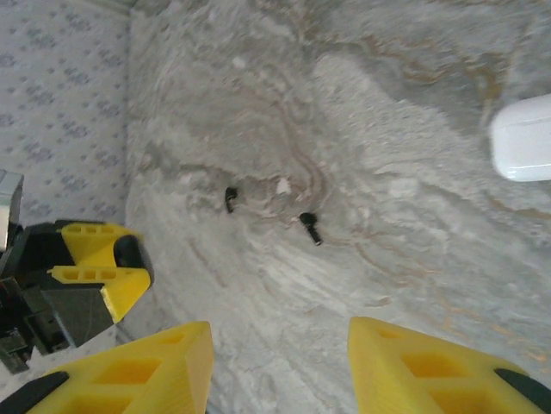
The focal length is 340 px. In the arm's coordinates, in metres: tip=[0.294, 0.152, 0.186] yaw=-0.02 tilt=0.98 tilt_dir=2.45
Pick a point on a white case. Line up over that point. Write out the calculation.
White case: at (524, 139)
Where the gripper would land: (492, 280)
Offset right in the image ≈ 0.028 m
Offset up in the image ≈ 0.078 m
Image right, in the arm's axes = (cos(yaw), sin(yaw)) = (cos(-0.02), sin(-0.02)) = (1.000, -0.020)
Image up, in the arm's axes = (-sin(yaw), cos(yaw)) = (0.020, 1.000)
Move = offset right × image right + offset up × image up = 0.028 × (1.000, -0.020) + 0.078 × (0.020, 1.000) = (0.030, 0.077) m
Target = tip + move = (0.294, 0.152) + (0.030, 0.077) = (0.324, 0.229) m
Length of the move = √(0.030² + 0.077²) = 0.083 m
Already lined up (within 0.02 m)? 0.083 ≥ 0.02, so no
